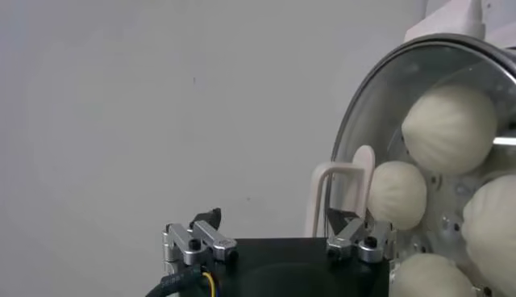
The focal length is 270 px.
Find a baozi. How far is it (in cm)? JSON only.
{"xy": [448, 126], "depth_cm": 21.5}
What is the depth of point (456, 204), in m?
0.24
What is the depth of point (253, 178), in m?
0.55
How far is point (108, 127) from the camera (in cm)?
52.6
